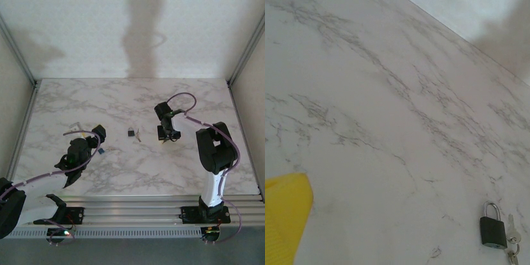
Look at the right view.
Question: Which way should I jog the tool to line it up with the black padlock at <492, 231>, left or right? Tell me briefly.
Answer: Right, judging by the image.

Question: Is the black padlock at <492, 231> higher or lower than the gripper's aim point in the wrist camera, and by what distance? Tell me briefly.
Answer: Target offset 17.9 centimetres down.

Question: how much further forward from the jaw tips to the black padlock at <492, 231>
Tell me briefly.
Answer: The black padlock at <492, 231> is 10.5 centimetres ahead.

